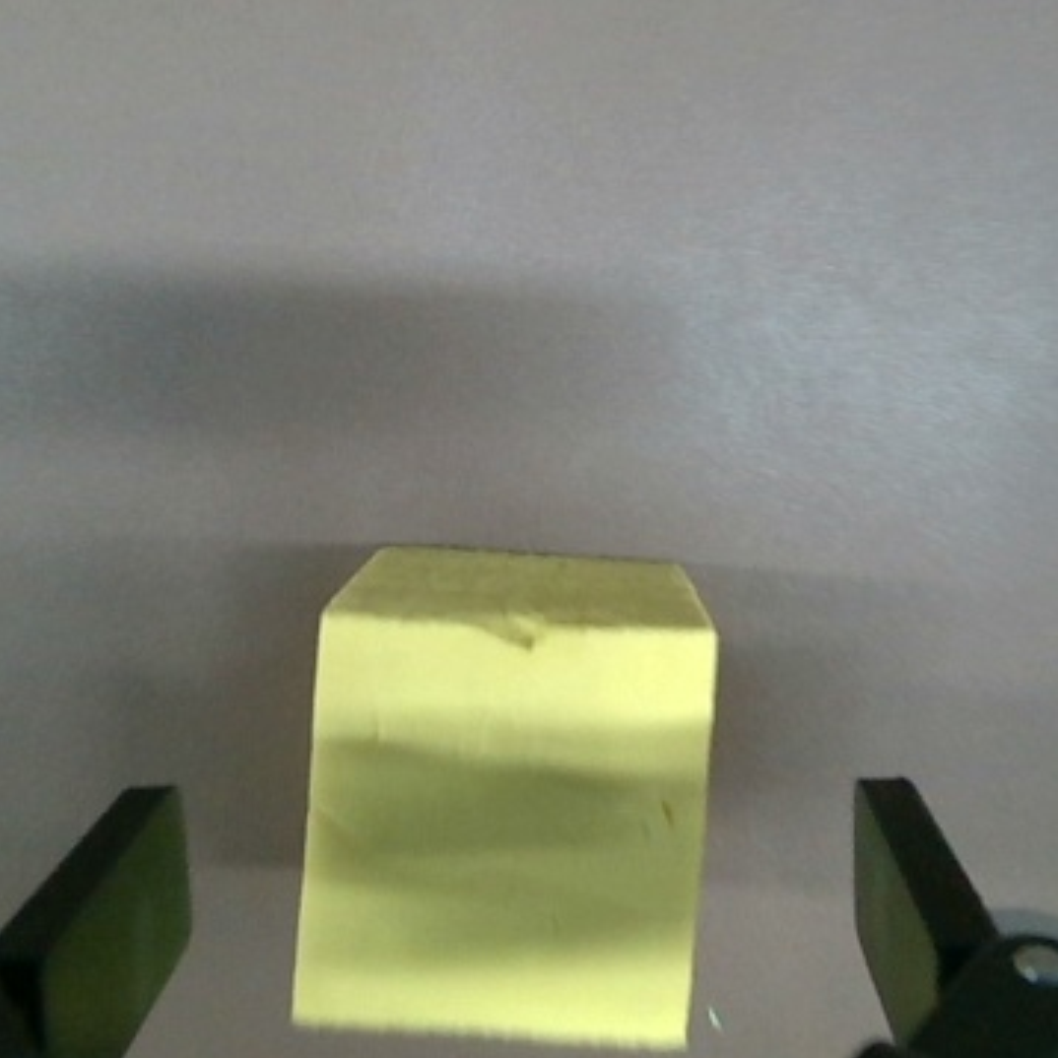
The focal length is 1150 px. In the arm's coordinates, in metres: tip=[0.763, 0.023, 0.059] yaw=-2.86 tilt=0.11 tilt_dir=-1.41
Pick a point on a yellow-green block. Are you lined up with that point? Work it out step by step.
Yellow-green block: pixel (515, 707)
Going straight down, the gripper lands at: (522, 796)
Error right in the image ≈ 0.000 m
Error up in the image ≈ 0.015 m
Image right, in the arm's axes = (cos(yaw), sin(yaw)) = (cos(-2.86), sin(-2.86)) = (-0.961, -0.278)
Image up, in the arm's axes = (-sin(yaw), cos(yaw)) = (0.278, -0.961)
Move = error right × image right + error up × image up = 0.000 × (-0.961, -0.278) + 0.015 × (0.278, -0.961) = (0.004, -0.014) m
Target = tip + move = (0.763, 0.023) + (0.004, -0.014) = (0.767, 0.009) m
Distance to move = √(0.004² + (-0.014)²) = 0.015 m
Lined up (within 0.02 m)? 0.015 < 0.02, so yes
